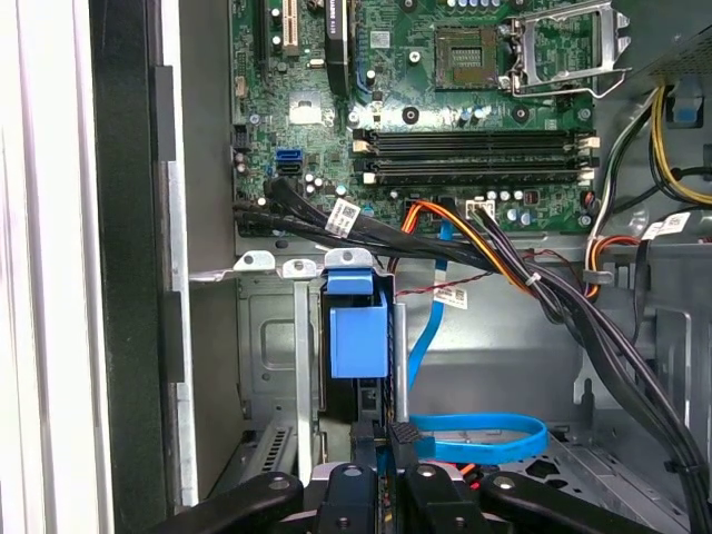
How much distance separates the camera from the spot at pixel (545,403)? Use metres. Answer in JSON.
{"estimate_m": 0.325}
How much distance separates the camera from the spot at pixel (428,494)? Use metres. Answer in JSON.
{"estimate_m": 0.102}
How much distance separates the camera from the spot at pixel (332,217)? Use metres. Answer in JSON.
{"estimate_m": 0.233}
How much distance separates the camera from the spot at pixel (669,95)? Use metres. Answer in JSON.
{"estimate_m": 0.305}
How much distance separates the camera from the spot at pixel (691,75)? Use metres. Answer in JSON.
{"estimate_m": 0.272}
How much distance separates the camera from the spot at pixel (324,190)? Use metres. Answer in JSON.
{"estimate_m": 0.298}
